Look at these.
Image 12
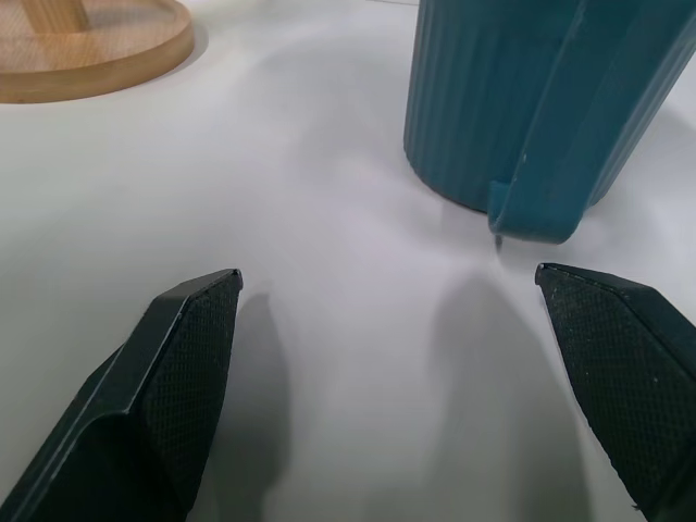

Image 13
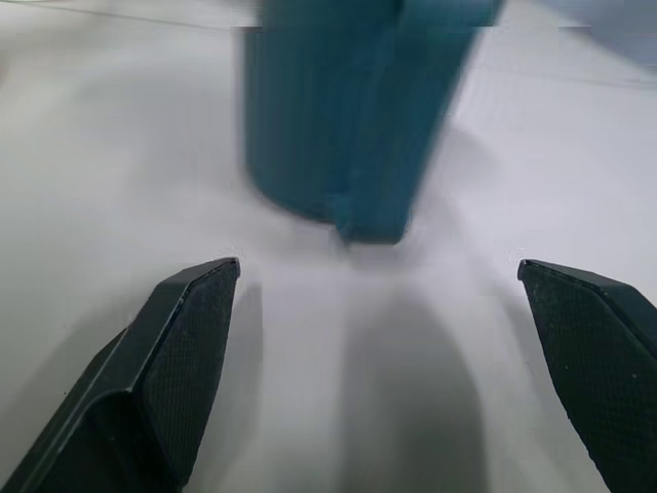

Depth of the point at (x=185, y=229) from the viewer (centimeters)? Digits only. 13.1
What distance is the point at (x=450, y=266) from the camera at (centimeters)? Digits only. 13.5
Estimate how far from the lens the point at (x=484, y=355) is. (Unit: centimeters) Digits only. 11.2
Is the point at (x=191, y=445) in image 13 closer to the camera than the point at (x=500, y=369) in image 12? yes
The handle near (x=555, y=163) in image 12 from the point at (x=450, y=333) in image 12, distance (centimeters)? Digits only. 4.7
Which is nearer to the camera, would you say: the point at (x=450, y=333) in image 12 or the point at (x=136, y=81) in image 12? point at (x=450, y=333) in image 12
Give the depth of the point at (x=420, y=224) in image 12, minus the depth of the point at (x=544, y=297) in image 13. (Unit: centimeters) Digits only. 4.6
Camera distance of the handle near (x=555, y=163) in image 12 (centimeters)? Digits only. 9.7
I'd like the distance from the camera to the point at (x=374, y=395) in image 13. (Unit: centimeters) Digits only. 10.0
